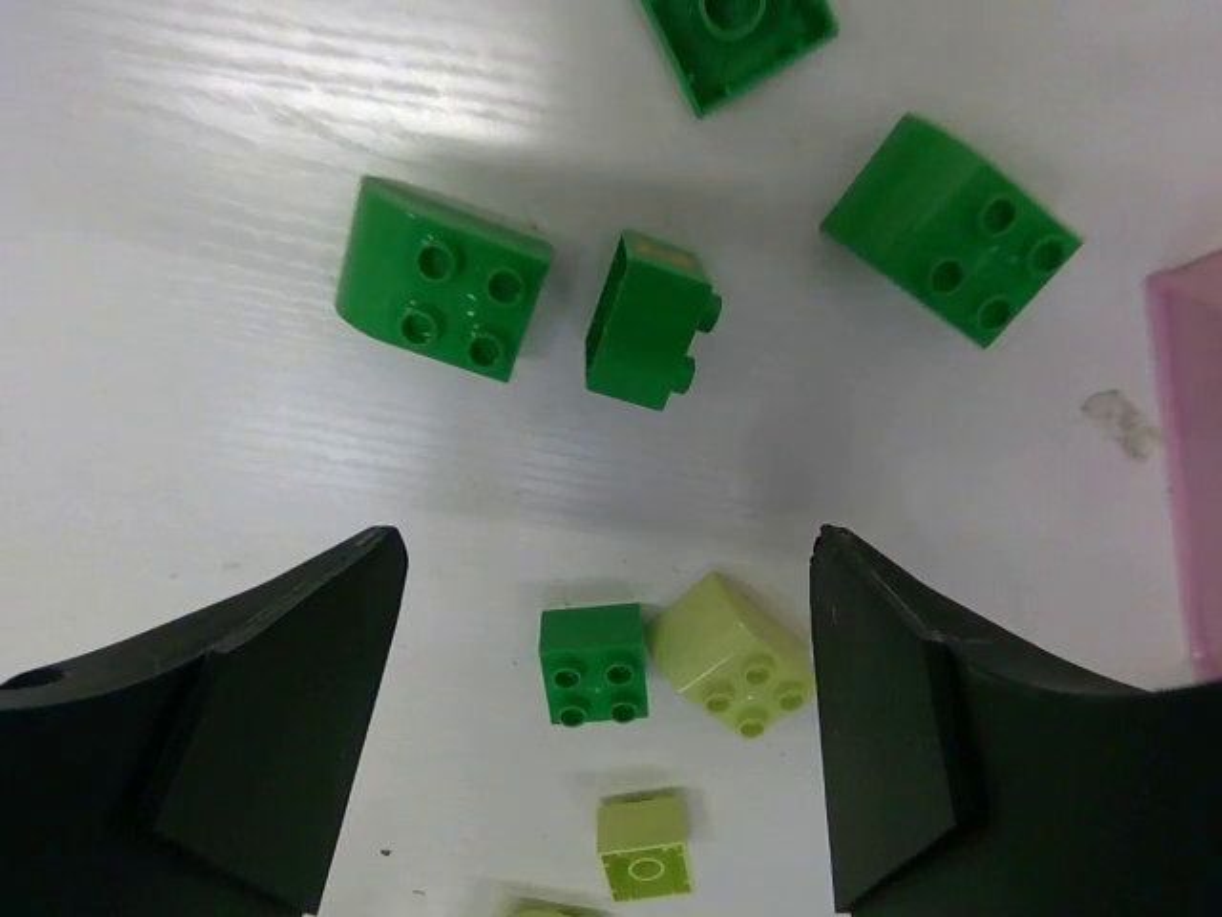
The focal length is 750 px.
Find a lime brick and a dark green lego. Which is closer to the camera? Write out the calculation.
Lime brick: pixel (722, 650), depth ~ 22.7 cm
Dark green lego: pixel (930, 214), depth ~ 16.6 cm
Comparison: 16.6 < 22.7
Closer to the camera: dark green lego
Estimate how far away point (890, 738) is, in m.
0.100
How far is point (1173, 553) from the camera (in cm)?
23.6
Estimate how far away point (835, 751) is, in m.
0.127
